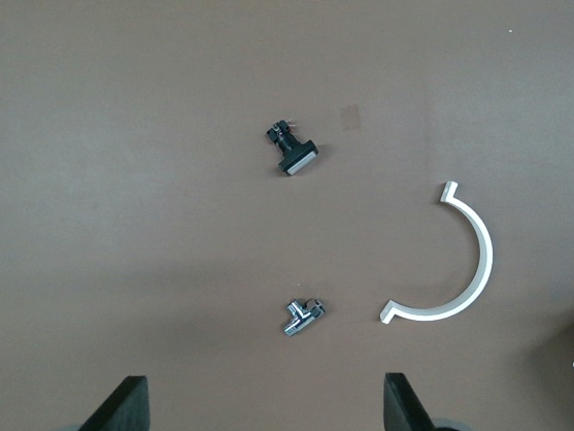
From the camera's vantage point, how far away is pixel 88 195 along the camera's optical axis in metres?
0.55

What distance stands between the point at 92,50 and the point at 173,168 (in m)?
0.19

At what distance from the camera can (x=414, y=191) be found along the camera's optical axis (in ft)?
1.64

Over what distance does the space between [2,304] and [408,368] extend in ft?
1.90

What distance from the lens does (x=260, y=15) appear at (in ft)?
1.68

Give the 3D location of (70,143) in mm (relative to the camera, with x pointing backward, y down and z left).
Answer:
(-548, -97, 293)

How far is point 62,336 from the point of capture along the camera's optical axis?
0.57 meters

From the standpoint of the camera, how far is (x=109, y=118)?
1.771ft

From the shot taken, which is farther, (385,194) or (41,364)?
(41,364)

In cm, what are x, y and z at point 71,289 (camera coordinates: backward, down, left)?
(-56.0, 10.4, 30.3)

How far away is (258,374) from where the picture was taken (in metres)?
0.54

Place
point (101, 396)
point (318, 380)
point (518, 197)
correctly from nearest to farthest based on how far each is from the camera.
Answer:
point (518, 197) < point (318, 380) < point (101, 396)

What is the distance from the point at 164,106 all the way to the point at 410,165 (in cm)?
32.7

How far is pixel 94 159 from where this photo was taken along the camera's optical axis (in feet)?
1.79

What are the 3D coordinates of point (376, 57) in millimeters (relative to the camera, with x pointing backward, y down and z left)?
(-498, -195, -111)

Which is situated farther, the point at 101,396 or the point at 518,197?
the point at 101,396

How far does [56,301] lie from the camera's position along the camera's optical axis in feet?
1.85

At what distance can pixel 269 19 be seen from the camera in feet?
1.67

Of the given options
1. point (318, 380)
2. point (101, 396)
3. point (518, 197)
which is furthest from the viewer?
point (101, 396)

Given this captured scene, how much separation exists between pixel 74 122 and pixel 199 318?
31.4 centimetres

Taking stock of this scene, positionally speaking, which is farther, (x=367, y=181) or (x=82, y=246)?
(x=82, y=246)

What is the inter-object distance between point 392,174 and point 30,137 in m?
0.49

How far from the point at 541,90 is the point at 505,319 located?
28.5cm
